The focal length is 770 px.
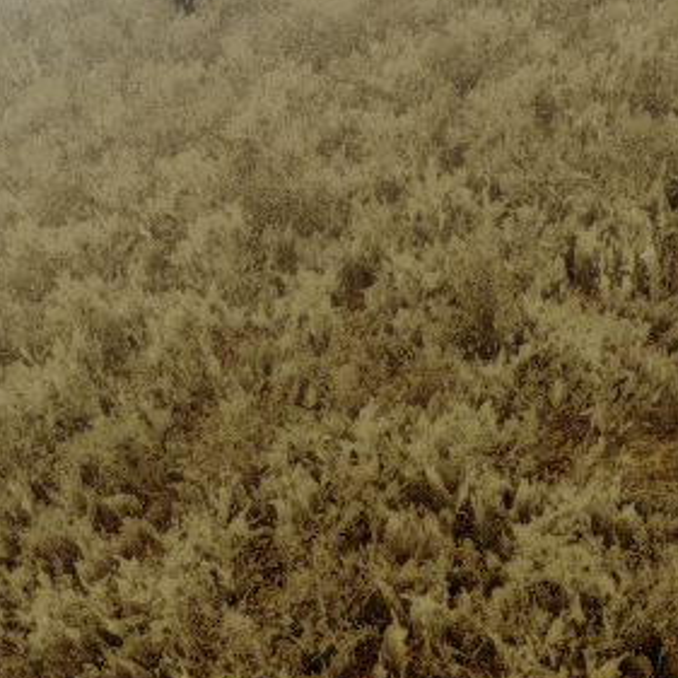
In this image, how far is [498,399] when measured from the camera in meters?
4.12

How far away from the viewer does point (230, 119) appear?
710cm

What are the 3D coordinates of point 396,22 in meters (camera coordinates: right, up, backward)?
(0.42, 2.77, -7.91)

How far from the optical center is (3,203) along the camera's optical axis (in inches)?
269

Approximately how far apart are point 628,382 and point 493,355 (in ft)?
3.20

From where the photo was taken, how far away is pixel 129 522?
145 inches

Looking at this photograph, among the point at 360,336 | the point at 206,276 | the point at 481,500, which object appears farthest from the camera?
the point at 206,276

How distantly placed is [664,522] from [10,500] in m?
3.08

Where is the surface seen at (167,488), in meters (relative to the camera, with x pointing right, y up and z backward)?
(-0.96, -0.84, -4.20)

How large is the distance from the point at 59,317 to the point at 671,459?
3630 mm

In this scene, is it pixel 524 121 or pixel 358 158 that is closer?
pixel 524 121

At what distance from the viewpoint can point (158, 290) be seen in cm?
568

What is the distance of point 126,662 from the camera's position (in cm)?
313

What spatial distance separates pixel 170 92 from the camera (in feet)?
24.9

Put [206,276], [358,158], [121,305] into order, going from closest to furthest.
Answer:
[121,305]
[206,276]
[358,158]

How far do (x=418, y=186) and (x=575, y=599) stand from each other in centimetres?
278

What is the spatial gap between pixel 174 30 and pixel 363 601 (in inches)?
284

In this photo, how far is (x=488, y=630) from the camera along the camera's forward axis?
293 centimetres

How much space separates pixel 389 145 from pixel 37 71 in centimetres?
542

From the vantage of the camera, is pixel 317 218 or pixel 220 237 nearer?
pixel 220 237

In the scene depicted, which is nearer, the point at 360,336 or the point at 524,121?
the point at 360,336

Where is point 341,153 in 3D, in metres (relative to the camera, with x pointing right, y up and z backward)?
(-0.04, 1.37, -6.45)

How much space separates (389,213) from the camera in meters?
5.24
